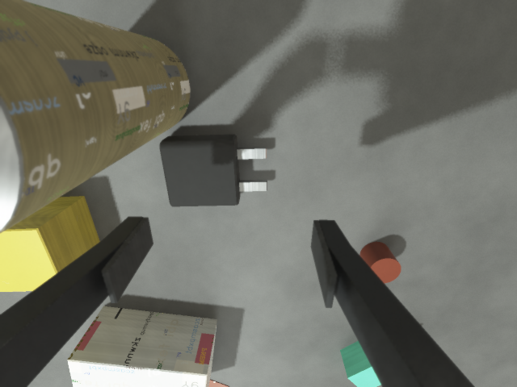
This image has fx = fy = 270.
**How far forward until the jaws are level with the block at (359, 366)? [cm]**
Around 5.1 cm

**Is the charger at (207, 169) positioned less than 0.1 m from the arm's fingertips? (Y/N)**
Y

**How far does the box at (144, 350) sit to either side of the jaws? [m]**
0.076 m to the left

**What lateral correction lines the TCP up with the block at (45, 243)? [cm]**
11.3 cm to the left

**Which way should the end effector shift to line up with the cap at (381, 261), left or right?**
Right

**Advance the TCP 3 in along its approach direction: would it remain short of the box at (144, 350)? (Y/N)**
N

